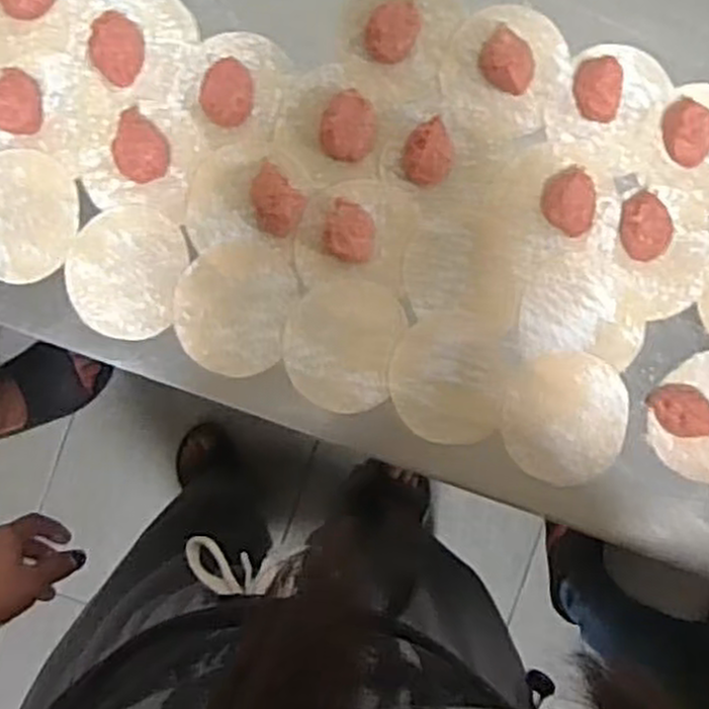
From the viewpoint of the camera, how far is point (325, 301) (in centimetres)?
52.5

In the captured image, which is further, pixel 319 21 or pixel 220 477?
pixel 220 477

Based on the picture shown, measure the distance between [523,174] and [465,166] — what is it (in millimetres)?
38

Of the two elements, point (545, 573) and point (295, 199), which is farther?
point (545, 573)

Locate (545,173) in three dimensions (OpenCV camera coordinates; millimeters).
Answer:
(124, -117, 527)

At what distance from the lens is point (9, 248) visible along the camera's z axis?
52.2cm

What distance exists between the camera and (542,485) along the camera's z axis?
52.1cm

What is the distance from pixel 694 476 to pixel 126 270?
393mm

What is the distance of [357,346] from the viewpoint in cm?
52.2

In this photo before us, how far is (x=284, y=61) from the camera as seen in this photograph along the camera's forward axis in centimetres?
52.7

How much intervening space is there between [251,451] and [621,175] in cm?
87.8

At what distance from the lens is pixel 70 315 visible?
0.519 meters

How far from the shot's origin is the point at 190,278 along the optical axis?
524mm

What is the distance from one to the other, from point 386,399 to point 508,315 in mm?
96

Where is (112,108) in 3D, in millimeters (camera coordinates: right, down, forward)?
(-157, -160, 527)

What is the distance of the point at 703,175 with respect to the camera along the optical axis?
52.8 centimetres

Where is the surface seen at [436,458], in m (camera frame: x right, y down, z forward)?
(0.053, 0.068, 0.521)

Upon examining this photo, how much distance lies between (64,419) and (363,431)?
36.18 inches

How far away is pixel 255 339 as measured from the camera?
523 mm

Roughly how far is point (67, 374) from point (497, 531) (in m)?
0.735
